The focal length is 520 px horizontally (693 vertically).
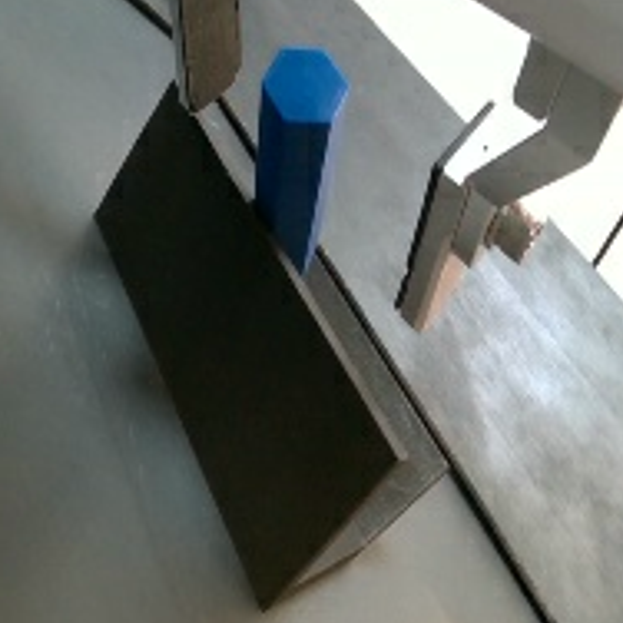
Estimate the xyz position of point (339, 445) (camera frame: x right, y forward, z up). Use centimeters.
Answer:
(0.7, 13.2, -2.5)

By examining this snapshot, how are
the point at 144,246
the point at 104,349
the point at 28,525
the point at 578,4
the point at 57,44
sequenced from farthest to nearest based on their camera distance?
the point at 57,44, the point at 144,246, the point at 104,349, the point at 28,525, the point at 578,4

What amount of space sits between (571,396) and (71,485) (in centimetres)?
35.8

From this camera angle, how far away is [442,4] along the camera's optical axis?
1.010m

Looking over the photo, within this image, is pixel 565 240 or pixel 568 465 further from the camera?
pixel 565 240

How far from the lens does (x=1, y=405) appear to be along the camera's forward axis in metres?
0.108

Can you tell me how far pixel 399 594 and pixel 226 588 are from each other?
0.301ft

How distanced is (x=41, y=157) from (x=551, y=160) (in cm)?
16.5

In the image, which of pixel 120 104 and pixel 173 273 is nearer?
pixel 173 273

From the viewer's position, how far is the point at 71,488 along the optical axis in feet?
0.364

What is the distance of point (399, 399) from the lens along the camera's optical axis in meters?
0.209

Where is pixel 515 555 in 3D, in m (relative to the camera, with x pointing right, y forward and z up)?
(0.122, 0.326, -0.110)

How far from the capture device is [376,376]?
211 mm

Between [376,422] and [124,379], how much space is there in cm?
7.2

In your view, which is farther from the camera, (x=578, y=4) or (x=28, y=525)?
(x=28, y=525)

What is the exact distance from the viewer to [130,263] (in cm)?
17.3

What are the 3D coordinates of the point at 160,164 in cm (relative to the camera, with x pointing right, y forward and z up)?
(-5.1, 17.1, 3.7)

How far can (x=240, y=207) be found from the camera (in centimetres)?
15.3

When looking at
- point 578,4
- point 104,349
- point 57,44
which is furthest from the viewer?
point 57,44

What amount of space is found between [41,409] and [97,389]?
20 millimetres

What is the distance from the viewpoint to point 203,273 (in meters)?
0.157

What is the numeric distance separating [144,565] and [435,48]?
1.055 meters

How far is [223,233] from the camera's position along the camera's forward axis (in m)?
0.155
